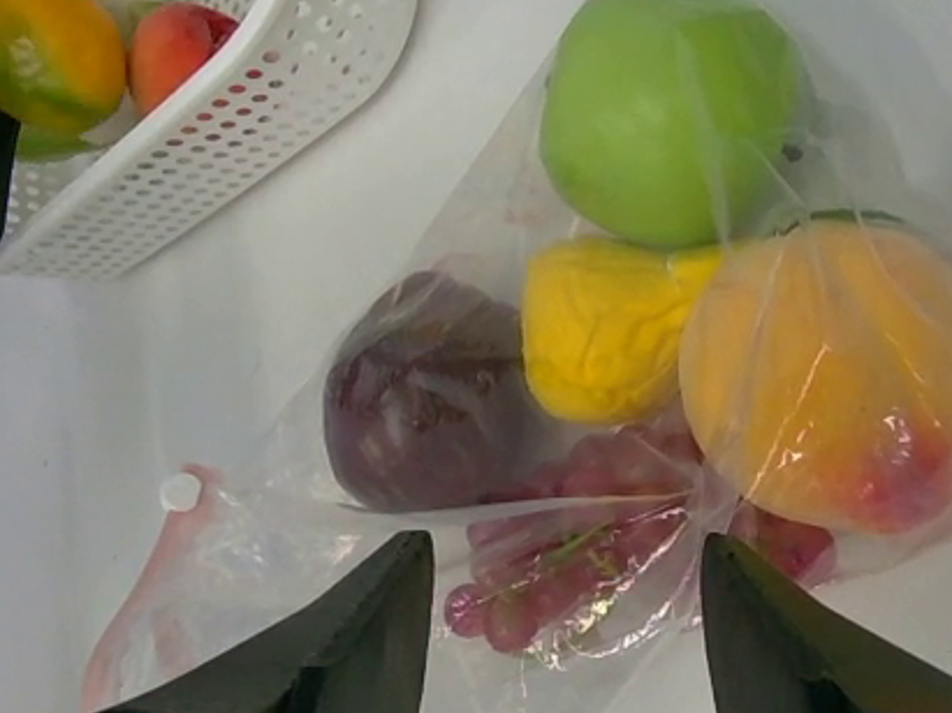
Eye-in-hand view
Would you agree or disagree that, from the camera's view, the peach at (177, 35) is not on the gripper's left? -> disagree
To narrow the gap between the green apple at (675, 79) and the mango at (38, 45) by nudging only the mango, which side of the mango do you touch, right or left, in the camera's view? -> left
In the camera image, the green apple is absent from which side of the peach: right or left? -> left
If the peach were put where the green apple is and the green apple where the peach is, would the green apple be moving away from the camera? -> yes
